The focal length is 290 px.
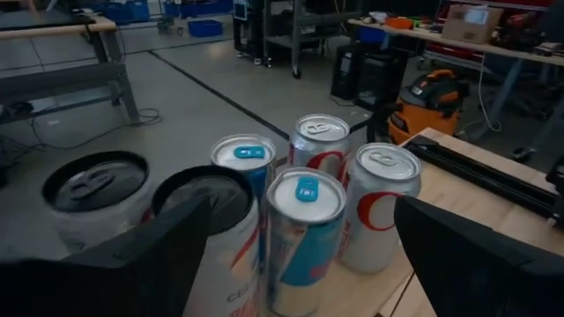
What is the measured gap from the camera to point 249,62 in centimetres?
405.0

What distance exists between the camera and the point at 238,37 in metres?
4.21

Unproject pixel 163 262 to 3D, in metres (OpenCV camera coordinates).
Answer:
(-0.030, 0.025, 0.071)

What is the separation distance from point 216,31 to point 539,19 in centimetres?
426.2

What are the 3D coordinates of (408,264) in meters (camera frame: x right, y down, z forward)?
(0.134, 0.111, 0.304)

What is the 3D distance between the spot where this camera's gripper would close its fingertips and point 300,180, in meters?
0.09

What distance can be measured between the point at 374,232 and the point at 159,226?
21.6cm

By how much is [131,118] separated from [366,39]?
103.38 inches

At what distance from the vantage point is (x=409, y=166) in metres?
0.24

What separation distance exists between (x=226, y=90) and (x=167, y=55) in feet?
5.11

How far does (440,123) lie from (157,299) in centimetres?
234.6

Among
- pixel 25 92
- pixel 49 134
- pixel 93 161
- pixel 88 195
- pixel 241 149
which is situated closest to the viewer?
pixel 88 195

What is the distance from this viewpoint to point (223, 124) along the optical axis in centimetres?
257.2

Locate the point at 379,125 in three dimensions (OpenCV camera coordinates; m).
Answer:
(0.815, -0.307, 2.433)

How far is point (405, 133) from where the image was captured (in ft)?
7.06

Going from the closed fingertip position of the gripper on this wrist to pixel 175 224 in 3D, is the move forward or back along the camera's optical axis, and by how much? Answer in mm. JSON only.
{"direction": "back", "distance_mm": 33}

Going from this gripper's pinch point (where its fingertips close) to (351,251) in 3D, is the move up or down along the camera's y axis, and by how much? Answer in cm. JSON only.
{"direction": "down", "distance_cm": 6.9}

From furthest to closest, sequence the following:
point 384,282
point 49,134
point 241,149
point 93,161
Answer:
1. point 49,134
2. point 384,282
3. point 241,149
4. point 93,161

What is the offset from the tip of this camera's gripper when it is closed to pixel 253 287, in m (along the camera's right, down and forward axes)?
(-0.030, 0.063, 0.075)

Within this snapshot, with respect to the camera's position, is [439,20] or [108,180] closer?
[108,180]

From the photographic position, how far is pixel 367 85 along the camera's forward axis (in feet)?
9.73

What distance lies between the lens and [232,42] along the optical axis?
4858mm

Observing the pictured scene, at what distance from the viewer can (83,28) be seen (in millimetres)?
1831

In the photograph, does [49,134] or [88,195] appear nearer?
[88,195]

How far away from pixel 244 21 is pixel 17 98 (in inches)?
112.02

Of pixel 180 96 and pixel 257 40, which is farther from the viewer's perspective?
pixel 257 40

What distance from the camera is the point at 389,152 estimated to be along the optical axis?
0.26m
